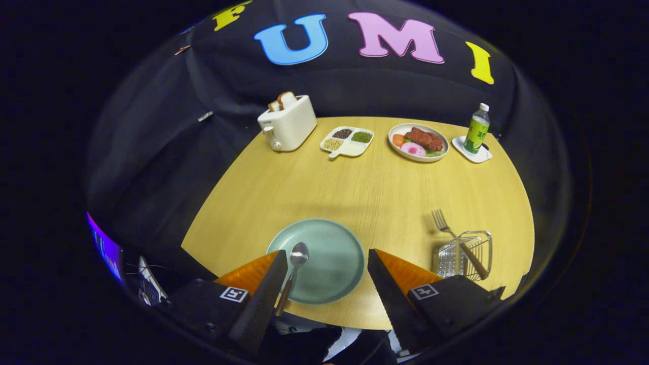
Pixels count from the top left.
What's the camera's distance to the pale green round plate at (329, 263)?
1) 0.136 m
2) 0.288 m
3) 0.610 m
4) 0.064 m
2) 0.288 m
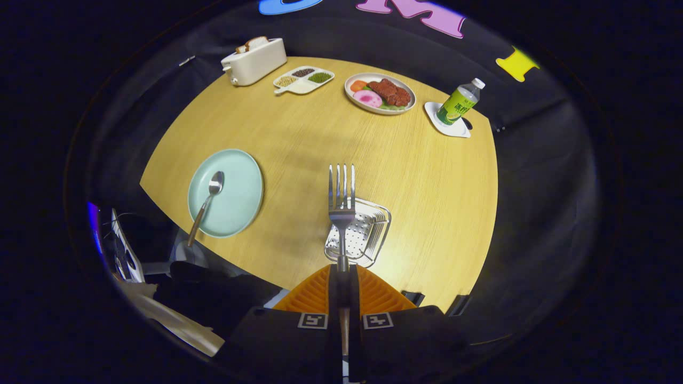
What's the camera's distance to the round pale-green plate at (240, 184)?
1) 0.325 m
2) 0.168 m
1) 0.325 m
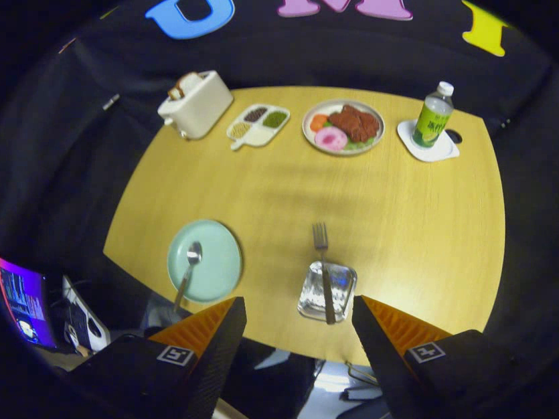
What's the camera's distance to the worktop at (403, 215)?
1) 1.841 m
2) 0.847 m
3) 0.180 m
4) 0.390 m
4) 0.390 m
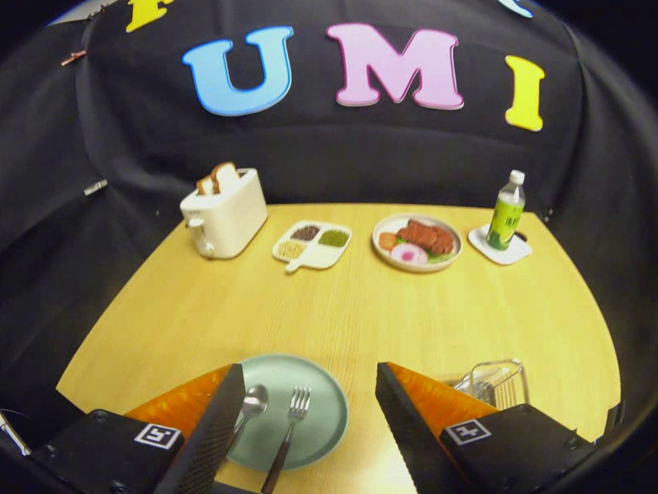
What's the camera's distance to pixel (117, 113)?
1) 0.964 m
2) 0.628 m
2) 0.628 m
